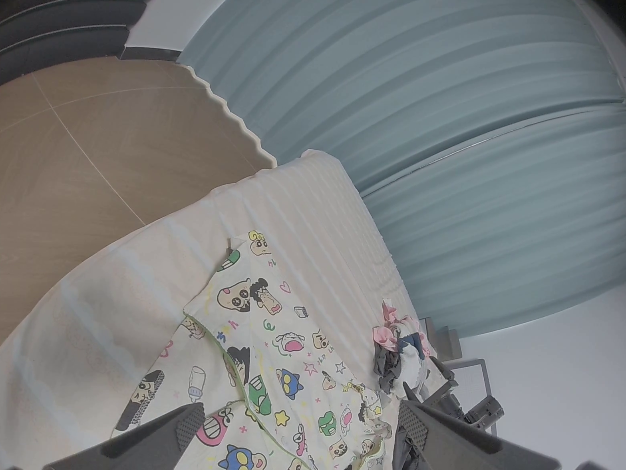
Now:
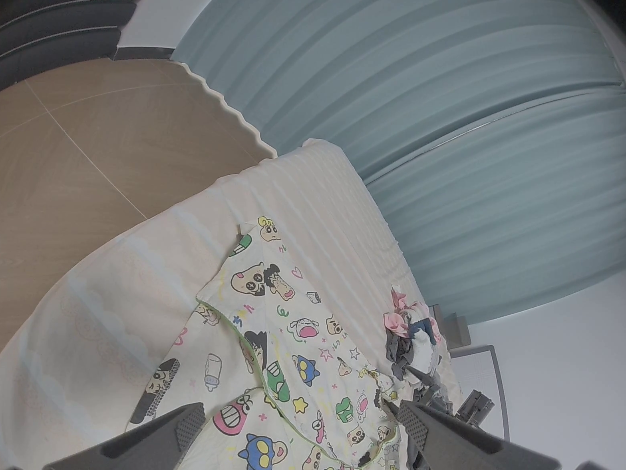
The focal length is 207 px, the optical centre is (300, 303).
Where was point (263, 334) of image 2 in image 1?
[246, 350]
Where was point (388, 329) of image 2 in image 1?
[376, 343]
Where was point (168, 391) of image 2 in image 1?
[153, 401]
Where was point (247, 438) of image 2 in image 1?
[228, 449]
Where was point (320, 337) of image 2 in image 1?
[305, 352]
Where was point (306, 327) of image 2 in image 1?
[292, 341]
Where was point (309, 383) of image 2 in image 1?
[291, 397]
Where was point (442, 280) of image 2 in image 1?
[435, 293]
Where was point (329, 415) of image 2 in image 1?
[311, 428]
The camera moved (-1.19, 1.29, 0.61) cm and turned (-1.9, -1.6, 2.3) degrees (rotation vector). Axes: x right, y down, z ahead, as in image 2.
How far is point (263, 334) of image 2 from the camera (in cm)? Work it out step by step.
Match in image 1: (246, 350)
Lens distortion: small
Without the rotation = (246, 350) rotated by (1.9, 1.6, -2.3) degrees = (254, 345)
Parallax in y = 345 - 334 = 11 px
Pixels from centre = 345 - 303 = 42 px
Depth = (focal length × move down - pixels from centre × move ahead) / parallax = (207 × 1.29 - 42 × 0.61) / 11 = (267.03 - 25.62) / 11 = 241.41 / 11 = 21.9 cm
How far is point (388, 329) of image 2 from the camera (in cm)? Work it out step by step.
Match in image 1: (376, 343)
Lens distortion: small
Without the rotation = (376, 343) rotated by (1.9, 1.6, -2.3) degrees = (384, 333)
Parallax in x = 384 - 388 = -4 px, too small to triangulate
Depth by eye ≈ 60.9 cm
